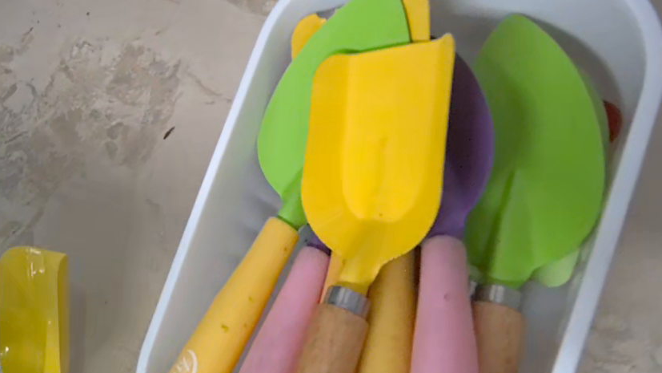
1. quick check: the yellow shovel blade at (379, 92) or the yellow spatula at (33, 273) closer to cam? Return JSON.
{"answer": "yellow shovel blade"}
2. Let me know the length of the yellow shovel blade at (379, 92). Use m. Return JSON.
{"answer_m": 0.099}
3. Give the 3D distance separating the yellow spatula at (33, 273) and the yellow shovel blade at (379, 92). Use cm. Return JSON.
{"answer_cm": 21.8}
